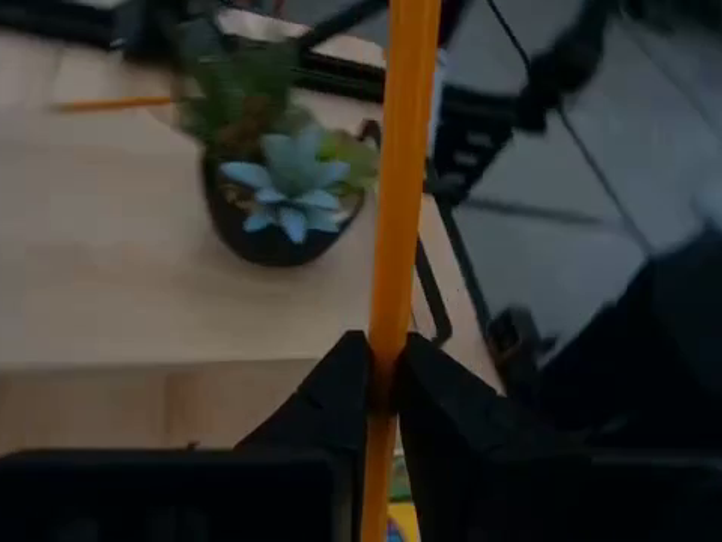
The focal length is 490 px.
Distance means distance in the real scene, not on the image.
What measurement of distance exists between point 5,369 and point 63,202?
0.114 m

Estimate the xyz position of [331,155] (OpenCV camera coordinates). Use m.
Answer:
(-0.016, -0.062, 0.263)

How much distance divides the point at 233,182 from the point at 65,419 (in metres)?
0.238

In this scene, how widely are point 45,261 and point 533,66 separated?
0.756 m

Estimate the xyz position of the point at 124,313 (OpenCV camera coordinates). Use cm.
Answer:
(-13.3, 2.4, 26.8)

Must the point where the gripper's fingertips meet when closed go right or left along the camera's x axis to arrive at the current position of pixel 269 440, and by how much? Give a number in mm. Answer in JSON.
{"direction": "left", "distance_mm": 17}

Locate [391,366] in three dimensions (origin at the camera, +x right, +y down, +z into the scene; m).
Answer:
(0.006, 0.019, 0.095)

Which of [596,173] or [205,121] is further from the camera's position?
[596,173]

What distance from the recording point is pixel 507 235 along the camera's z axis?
1.917 meters

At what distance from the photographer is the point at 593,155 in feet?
8.437

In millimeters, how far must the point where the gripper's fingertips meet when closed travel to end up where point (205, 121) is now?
200

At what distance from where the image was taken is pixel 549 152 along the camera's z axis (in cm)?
244.2

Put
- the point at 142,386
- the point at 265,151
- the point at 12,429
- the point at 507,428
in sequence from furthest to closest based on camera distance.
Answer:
the point at 142,386
the point at 12,429
the point at 265,151
the point at 507,428

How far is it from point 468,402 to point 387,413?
0.092ft

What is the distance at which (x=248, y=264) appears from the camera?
31.9 centimetres

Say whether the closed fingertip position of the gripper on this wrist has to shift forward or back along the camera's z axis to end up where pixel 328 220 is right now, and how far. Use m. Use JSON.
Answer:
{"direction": "forward", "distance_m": 0.145}

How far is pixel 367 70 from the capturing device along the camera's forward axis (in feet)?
2.492

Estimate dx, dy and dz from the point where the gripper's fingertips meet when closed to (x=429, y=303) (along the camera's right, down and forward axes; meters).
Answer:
(0.068, 0.015, 0.426)

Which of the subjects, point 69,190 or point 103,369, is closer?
point 103,369

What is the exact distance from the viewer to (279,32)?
2.575ft

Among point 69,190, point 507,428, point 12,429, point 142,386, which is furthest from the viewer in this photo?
point 142,386

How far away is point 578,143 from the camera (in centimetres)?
259.9

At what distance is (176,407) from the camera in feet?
1.276

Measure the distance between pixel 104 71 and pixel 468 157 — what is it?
0.557 m

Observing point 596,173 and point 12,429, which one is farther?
point 596,173

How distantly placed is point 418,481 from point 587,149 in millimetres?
2848

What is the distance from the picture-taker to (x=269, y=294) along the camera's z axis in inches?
12.23
